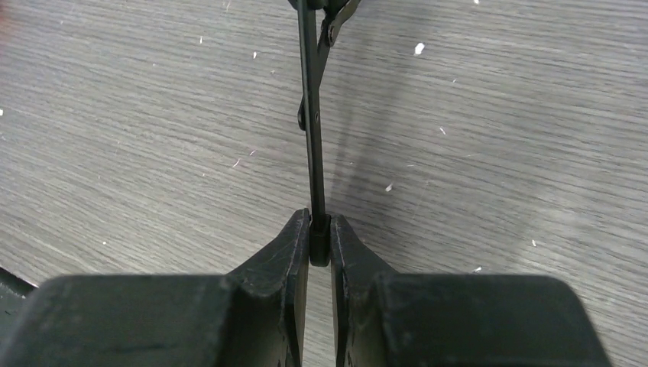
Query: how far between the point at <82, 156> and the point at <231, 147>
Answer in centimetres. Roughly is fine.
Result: distance from the point at <82, 156> to the point at <231, 147> is roughly 10 centimetres
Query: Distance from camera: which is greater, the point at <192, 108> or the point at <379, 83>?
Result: When the point at <192, 108> and the point at <379, 83> are compared by camera distance, the farther is the point at <192, 108>.
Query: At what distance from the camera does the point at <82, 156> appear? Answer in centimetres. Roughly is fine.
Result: The point at <82, 156> has a depth from the camera of 20 centimetres.
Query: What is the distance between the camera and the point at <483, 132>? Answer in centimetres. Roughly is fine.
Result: Measured from the camera, the point at <483, 132> is 13 centimetres away.
